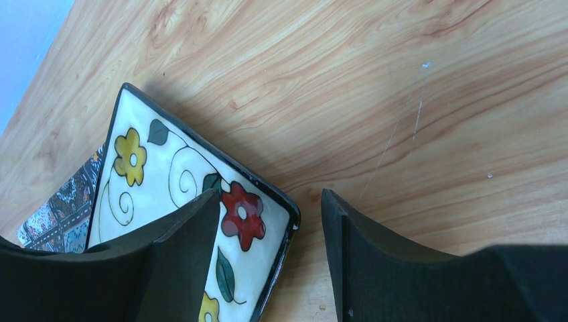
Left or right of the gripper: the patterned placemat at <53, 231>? left
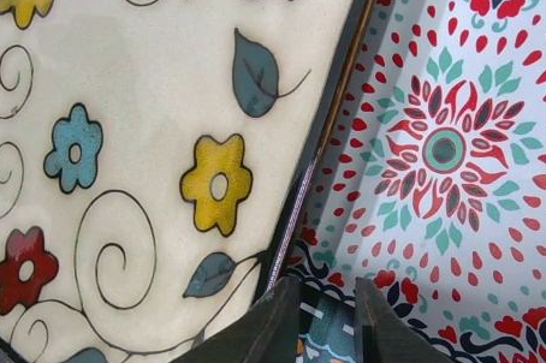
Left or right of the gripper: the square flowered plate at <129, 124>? left
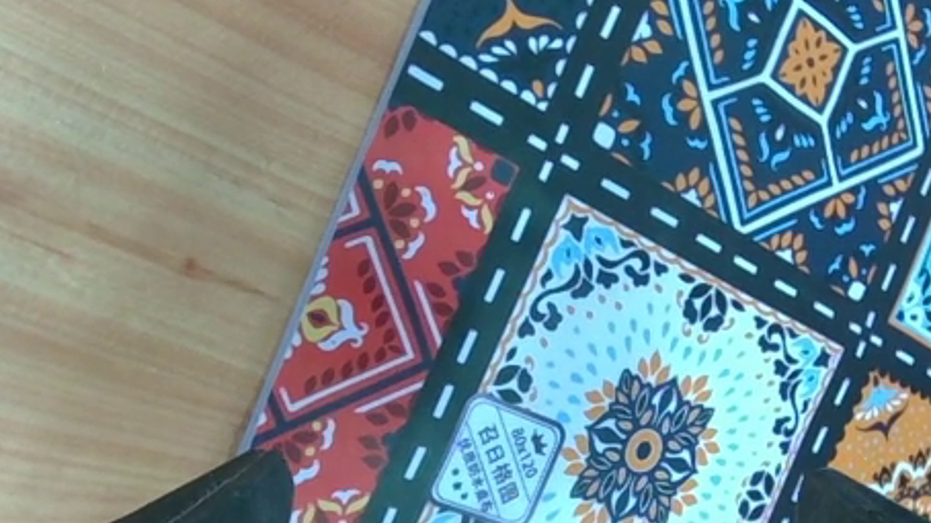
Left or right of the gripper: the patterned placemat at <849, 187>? right
